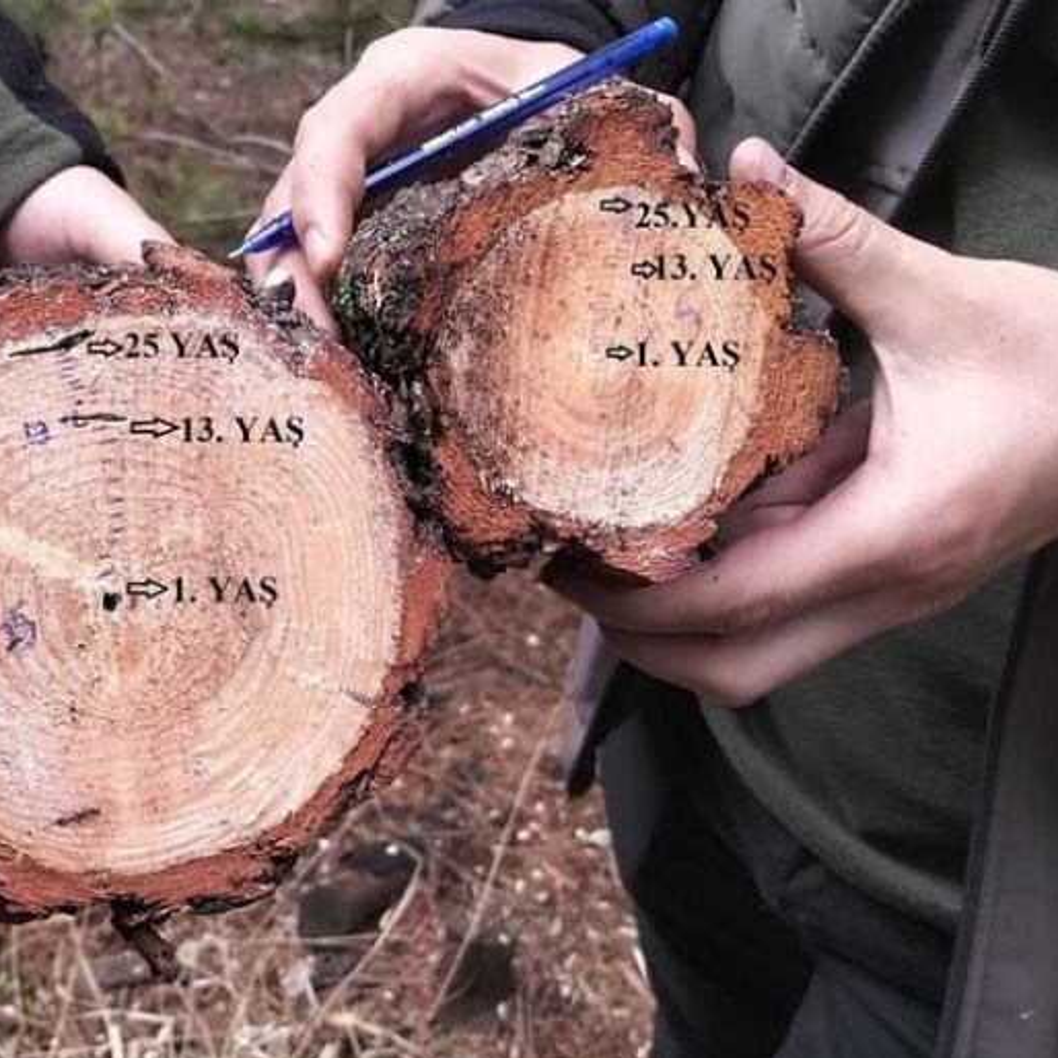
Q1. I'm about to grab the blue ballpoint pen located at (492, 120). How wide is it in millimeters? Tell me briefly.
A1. Around 7 mm across.

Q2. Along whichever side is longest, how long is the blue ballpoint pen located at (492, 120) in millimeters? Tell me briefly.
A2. Looks like 150 mm.

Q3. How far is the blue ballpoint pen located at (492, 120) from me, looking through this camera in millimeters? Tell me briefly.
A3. About 633 mm.

